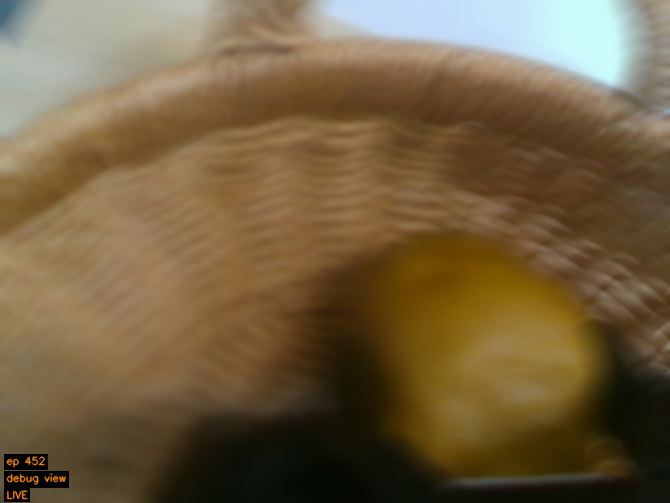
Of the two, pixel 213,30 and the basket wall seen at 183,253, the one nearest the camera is the basket wall seen at 183,253.
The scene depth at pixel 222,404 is 8.3 in.
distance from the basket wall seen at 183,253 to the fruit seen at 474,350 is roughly 3.5 in
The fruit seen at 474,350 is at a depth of 5.8 in.
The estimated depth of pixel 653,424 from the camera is 4.7 in.
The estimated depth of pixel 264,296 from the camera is 8.6 in.
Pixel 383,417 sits 6.0 in from the camera.
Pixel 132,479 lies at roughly 8.0 in from the camera.
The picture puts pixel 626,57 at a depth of 10.5 in.
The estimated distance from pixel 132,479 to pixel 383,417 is 3.4 in.
